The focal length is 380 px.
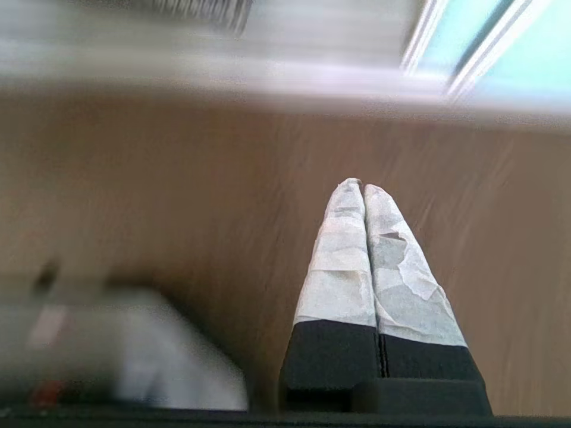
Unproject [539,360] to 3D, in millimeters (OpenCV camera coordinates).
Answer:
(484, 280, 677)

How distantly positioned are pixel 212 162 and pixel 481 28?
1.658 feet

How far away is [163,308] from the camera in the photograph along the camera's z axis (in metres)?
0.745

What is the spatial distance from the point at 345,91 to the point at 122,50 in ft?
1.313

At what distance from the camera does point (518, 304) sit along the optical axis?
68.4 cm

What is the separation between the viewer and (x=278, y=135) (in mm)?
745

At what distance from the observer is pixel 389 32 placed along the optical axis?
25.69 inches

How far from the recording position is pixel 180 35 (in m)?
0.693

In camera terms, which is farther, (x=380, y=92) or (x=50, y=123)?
(x=50, y=123)

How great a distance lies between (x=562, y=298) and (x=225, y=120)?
736 mm

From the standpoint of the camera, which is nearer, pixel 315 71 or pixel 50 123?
pixel 315 71

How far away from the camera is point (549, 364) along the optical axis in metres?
0.676

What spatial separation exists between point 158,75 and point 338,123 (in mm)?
333

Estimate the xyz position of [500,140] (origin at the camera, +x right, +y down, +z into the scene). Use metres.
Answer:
(0.416, -0.143, 0.699)

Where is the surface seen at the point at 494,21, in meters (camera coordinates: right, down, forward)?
(0.274, -0.253, 0.473)

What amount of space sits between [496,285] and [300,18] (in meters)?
0.609

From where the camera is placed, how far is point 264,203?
74.0 centimetres

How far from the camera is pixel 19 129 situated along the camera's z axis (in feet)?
2.606

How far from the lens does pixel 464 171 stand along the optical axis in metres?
0.704

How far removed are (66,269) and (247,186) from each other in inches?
14.89
